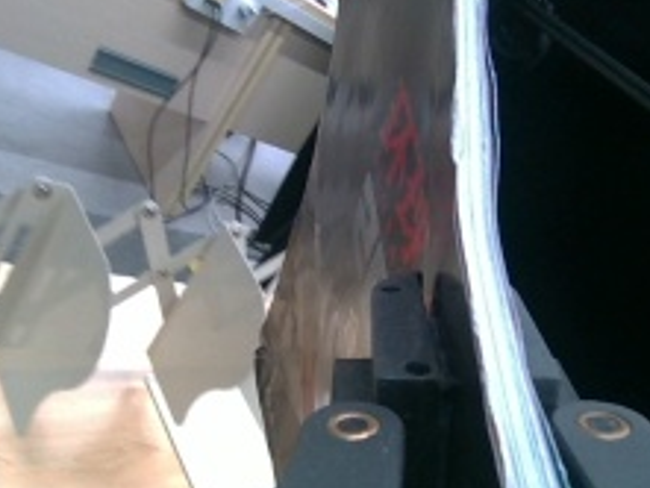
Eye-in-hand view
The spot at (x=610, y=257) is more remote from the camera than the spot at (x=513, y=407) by 1.23 m.
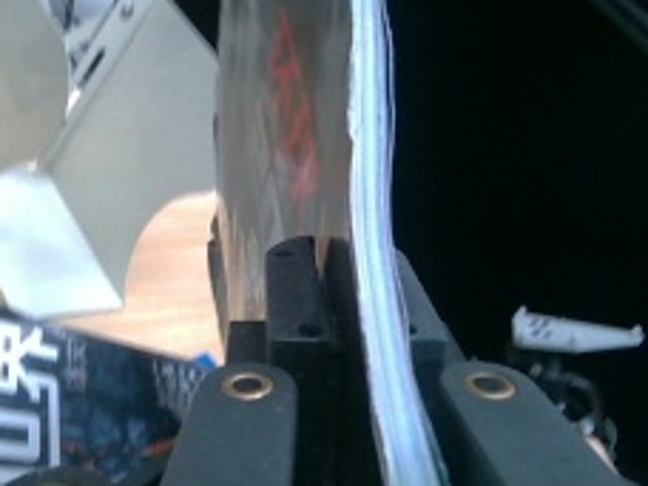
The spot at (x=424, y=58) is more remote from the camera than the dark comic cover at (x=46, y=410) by 1.06 m.
